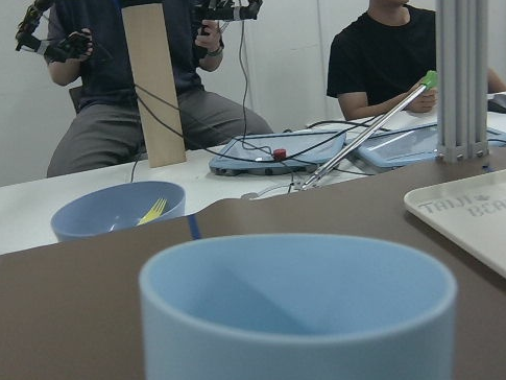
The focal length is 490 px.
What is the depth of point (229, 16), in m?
1.302
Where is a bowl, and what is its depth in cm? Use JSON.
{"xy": [115, 208], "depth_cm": 78.3}
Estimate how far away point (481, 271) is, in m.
0.431
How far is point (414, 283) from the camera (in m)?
0.170
